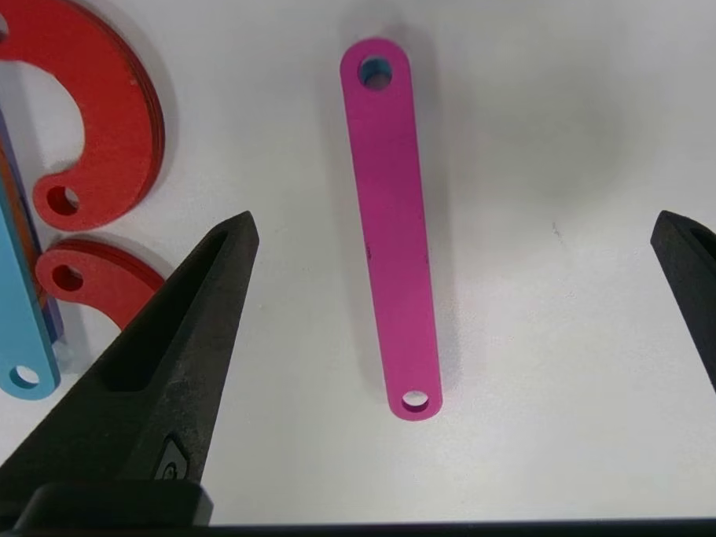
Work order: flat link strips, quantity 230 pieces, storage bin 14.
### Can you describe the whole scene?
A white surface is seen from above, with a long pink piece that has rounded ends and a hole at each end. Red curved pieces and a light blue strip are at the left edge, partly out of view. Dark gripper fingers reach in from the left and right sides.

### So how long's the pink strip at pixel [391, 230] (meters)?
0.131

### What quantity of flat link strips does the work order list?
230 pieces

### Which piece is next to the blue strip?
A red curved piece is next to the blue strip.

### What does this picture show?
A pink strip with a hole at each end lies on a white surface between two dark gripper fingers, with red and blue pieces off to the left.

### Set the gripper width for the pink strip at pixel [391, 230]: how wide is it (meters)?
0.020

